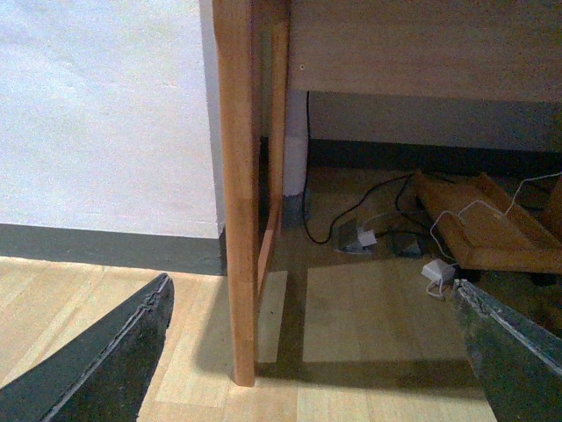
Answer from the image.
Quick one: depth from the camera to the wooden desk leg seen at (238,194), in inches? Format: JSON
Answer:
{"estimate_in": 16.3}
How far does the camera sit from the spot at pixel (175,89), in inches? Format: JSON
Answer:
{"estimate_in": 25.1}
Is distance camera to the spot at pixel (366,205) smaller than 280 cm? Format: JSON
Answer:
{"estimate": true}
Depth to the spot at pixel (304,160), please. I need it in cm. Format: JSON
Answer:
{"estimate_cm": 92.8}
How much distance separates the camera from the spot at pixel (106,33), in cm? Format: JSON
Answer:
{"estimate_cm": 59.5}
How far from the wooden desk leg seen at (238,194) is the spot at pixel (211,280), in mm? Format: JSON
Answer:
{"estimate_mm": 518}
